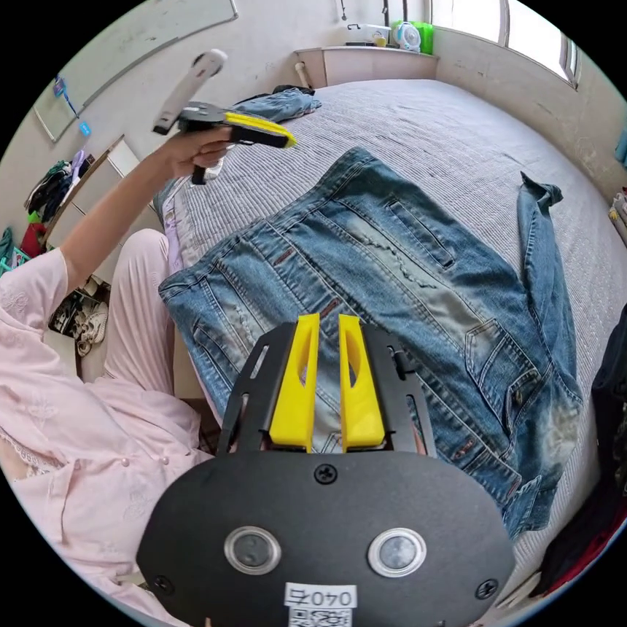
Question: Tell me the distance between the camera and the spot at pixel x=459, y=352. (in inches) Answer in JSON.
Answer: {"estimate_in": 9.0}

Question: What's the 3D distance the spot at pixel x=459, y=352 to the spot at pixel x=419, y=317 in inches? Answer in JSON.
Answer: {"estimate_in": 3.0}

Question: Give the depth of the spot at pixel x=448, y=151 relative to the camera. (in inches) Answer in JSON.
Answer: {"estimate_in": 15.4}

Question: Please report the distance between the lens and the spot at pixel x=479, y=431. (in inches) Answer in JSON.
Answer: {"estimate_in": 7.1}

Question: How far away does the spot at pixel x=419, y=317 sit from the point where this was shot in inches? Answer in JSON.
Answer: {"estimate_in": 9.8}

Question: Checking: how far is the spot at pixel x=422, y=305 from my camera right now in inches? Answer in JSON.
Answer: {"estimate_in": 10.1}

